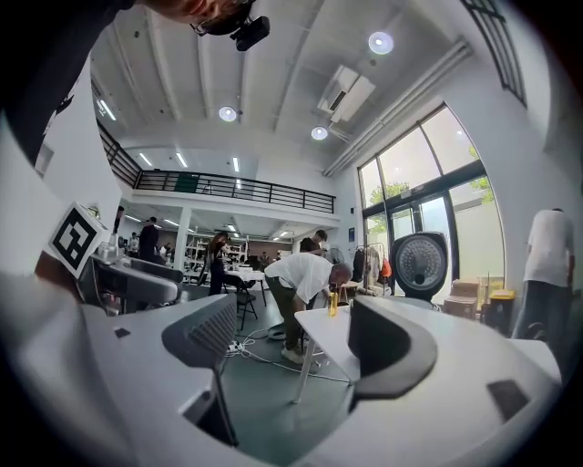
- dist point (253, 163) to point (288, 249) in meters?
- 4.56 m
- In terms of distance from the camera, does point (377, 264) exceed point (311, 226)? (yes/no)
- No
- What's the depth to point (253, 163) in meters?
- 5.21 m
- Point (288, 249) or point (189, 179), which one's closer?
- Point (189, 179)
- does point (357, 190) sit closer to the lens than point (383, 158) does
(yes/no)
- No
